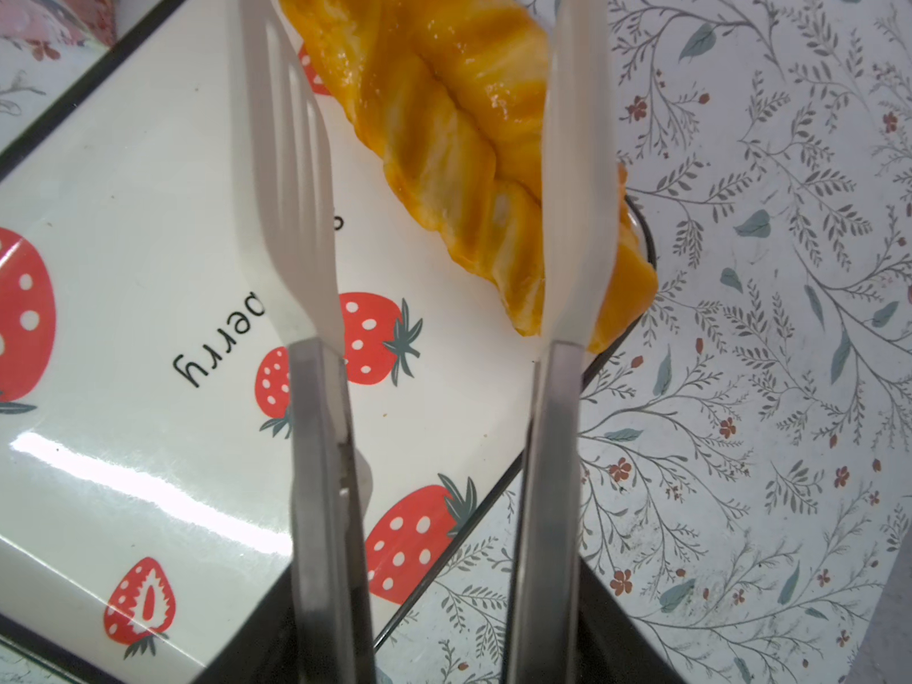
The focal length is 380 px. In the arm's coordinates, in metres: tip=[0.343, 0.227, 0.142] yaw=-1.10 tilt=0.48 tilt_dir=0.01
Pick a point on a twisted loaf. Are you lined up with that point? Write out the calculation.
Twisted loaf: at (446, 134)
Going straight down, the gripper lands at: (390, 423)
Offset right in the picture ≈ 0.020 m
Offset up in the picture ≈ 0.132 m
Picture right, in the arm's axes = (cos(yaw), sin(yaw)) = (cos(-1.10), sin(-1.10)) = (0.454, -0.891)
Picture up, in the arm's axes = (-sin(yaw), cos(yaw)) = (0.891, 0.454)
Move = offset right × picture right + offset up × picture up = 0.020 × (0.454, -0.891) + 0.132 × (0.891, 0.454) = (0.127, 0.042) m
Target = tip + move = (0.343, 0.227) + (0.127, 0.042) = (0.470, 0.269) m
Distance to move = √(0.127² + 0.042²) = 0.134 m
Lined up (within 0.02 m)? 0.134 ≥ 0.02, so no
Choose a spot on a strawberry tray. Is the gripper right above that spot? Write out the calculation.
Strawberry tray: at (119, 248)
Going straight down, the gripper lands at: (390, 423)
Offset right in the picture ≈ -0.126 m
Offset up in the picture ≈ 0.084 m
Picture right, in the arm's axes = (cos(yaw), sin(yaw)) = (cos(-1.10), sin(-1.10)) = (0.454, -0.891)
Picture up, in the arm's axes = (-sin(yaw), cos(yaw)) = (0.891, 0.454)
Move = offset right × picture right + offset up × picture up = -0.126 × (0.454, -0.891) + 0.084 × (0.891, 0.454) = (0.018, 0.150) m
Target = tip + move = (0.343, 0.227) + (0.018, 0.150) = (0.361, 0.377) m
Distance to move = √(0.018² + 0.150²) = 0.151 m
Lined up (within 0.02 m)? 0.151 ≥ 0.02, so no
